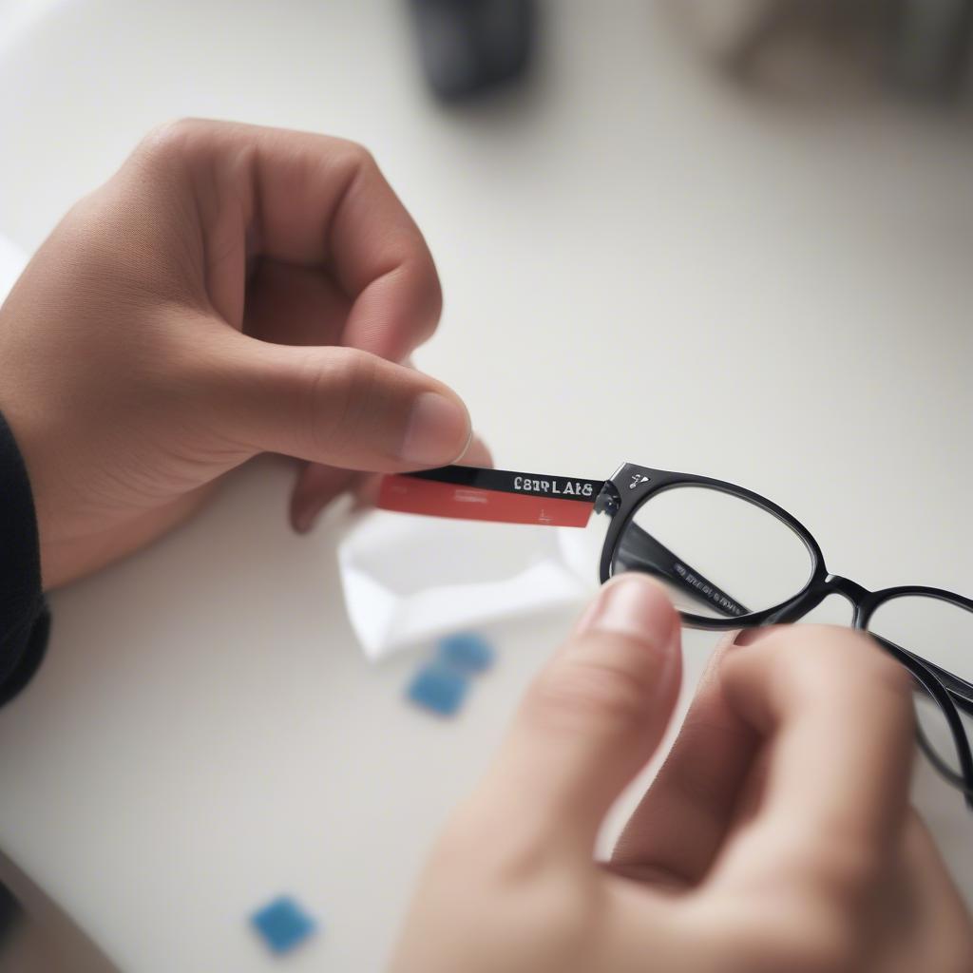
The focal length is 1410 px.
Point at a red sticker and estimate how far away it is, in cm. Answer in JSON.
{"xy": [478, 504], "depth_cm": 36.7}
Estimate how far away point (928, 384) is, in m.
0.396
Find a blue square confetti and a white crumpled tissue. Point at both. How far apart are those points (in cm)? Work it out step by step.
Blue square confetti: pixel (282, 925), depth ≈ 34.0 cm
White crumpled tissue: pixel (454, 576), depth ≈ 38.1 cm
Gap in the image plane ≈ 9.1 cm
Depth gap = 38.1 − 34.0 = 4.1 cm
Straight-line distance = √(gap in the image plane² + depth gap²) = √(9.1² + 4.1²) = 10.0 cm
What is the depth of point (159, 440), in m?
0.345
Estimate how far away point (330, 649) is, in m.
0.371
